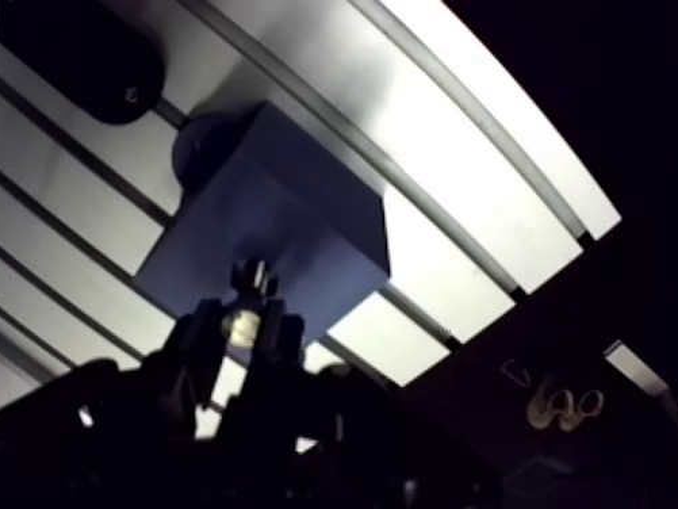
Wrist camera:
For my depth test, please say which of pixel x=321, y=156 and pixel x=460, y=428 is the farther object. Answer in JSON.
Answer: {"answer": "pixel x=460, y=428"}
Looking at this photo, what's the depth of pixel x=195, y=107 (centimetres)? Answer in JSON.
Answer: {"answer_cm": 23.3}
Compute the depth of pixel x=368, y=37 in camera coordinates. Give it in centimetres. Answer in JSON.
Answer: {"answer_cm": 21.4}
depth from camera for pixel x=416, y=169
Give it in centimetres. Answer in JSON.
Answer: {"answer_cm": 24.6}
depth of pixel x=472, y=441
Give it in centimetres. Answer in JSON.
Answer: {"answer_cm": 180.8}
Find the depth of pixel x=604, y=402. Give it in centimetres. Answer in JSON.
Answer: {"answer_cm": 169.3}
